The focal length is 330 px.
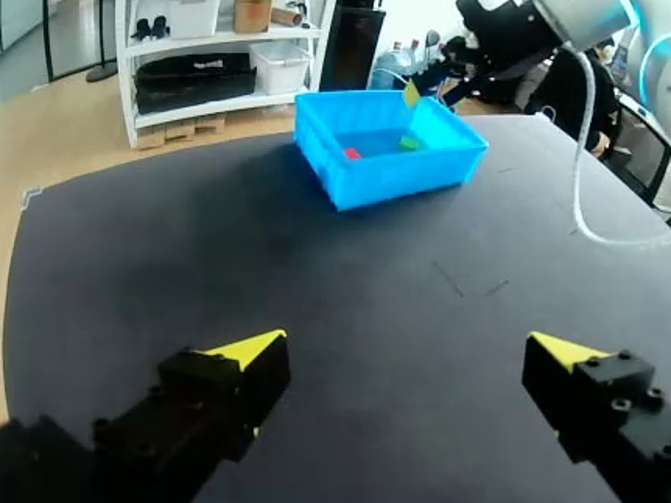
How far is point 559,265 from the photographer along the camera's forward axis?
1.180 ft

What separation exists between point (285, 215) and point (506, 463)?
328 mm

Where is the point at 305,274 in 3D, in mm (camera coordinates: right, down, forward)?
(-29, 22, 315)

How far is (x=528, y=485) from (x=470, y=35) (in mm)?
443

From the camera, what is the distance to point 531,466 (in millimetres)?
200

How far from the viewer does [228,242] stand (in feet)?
1.07

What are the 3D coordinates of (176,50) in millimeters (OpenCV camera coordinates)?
(-1035, -1137, 1542)

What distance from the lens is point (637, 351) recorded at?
10.68 inches

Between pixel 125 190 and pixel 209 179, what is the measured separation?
0.12m

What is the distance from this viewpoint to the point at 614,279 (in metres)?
0.35

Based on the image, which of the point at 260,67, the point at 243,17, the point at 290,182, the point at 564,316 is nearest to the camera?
the point at 564,316

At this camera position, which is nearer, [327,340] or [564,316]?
[327,340]

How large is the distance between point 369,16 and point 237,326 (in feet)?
6.55

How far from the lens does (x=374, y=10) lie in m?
1.60

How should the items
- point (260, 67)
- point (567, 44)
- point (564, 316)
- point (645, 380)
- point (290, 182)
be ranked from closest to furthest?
point (645, 380) → point (567, 44) → point (564, 316) → point (290, 182) → point (260, 67)

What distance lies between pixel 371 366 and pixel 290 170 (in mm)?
265

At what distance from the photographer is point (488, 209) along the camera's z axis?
0.41 metres

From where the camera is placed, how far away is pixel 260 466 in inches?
7.87

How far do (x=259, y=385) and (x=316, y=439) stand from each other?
0.530 feet

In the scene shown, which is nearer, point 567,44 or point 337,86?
point 567,44

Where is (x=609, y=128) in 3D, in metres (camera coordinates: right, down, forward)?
(1.602, -0.716, 1.339)

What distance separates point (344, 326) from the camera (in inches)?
11.17

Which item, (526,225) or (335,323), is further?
(526,225)
